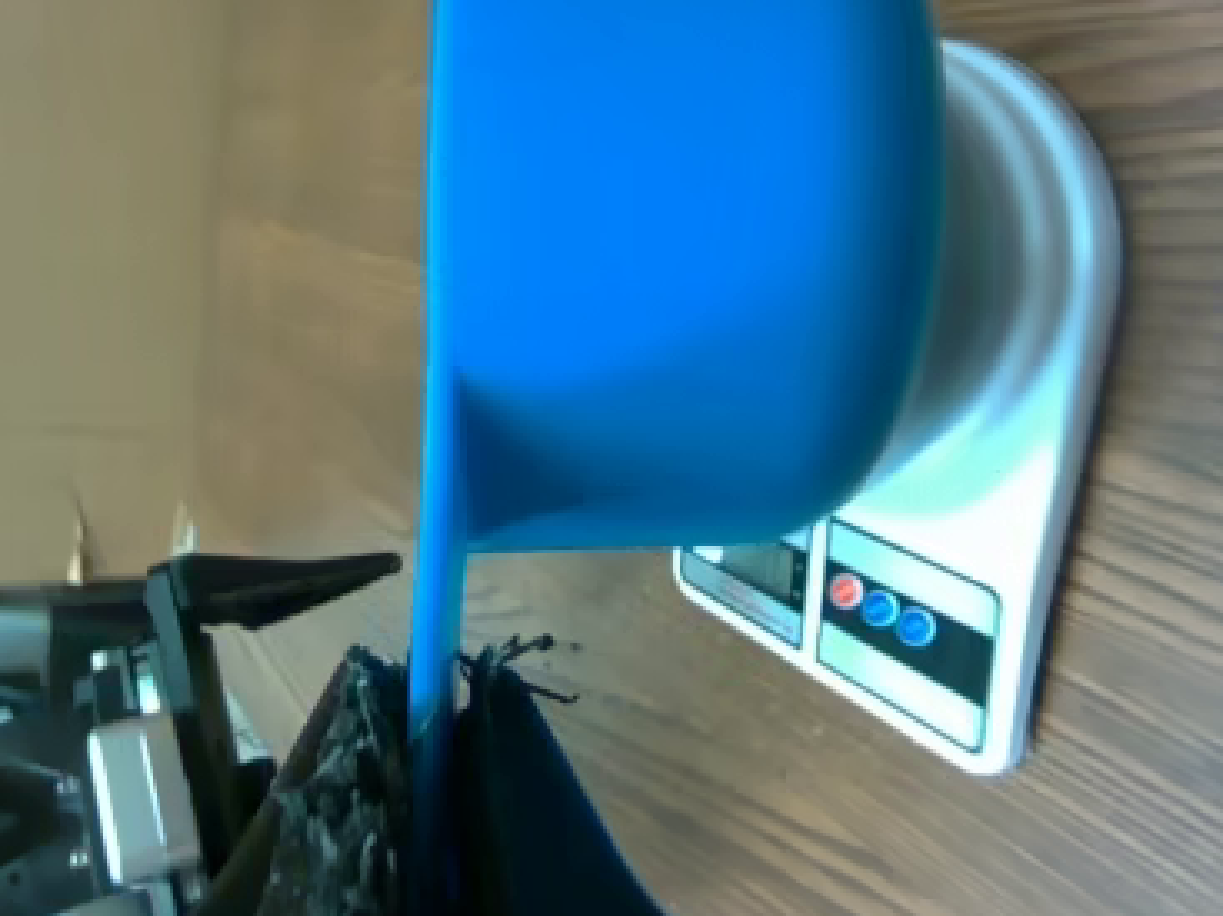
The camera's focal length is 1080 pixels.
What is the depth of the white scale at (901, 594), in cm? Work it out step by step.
Real span ~ 19.2 cm
Edges: (831, 687), (1104, 168)
Span in the image = sqrt((1104 - 831)**2 + (687 - 168)**2) = 586 px
Distance = focal length * real span / span in the image = 1080 * 19.2 / 586 = 35.4 cm
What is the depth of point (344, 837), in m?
0.061
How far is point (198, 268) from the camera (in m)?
1.082
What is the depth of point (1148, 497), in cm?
30.0
